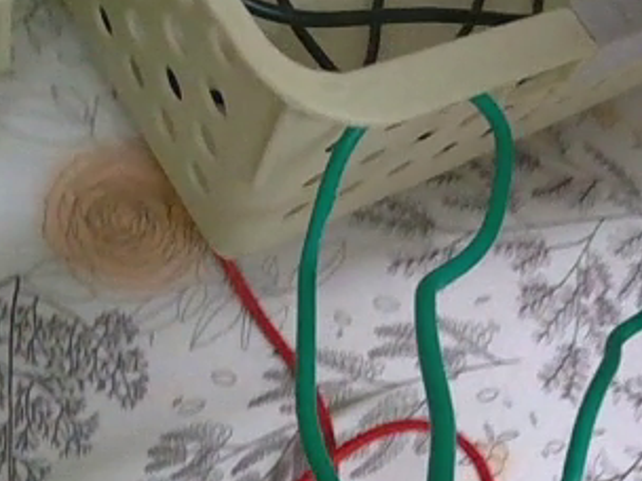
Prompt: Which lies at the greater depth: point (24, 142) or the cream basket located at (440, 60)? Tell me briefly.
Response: The farther one is point (24, 142).

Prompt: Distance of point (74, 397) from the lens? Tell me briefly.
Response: That's 7.5 in.

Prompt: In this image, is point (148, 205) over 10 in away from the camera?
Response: No

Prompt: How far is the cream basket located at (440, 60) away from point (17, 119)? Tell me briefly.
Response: Roughly 4.7 in.

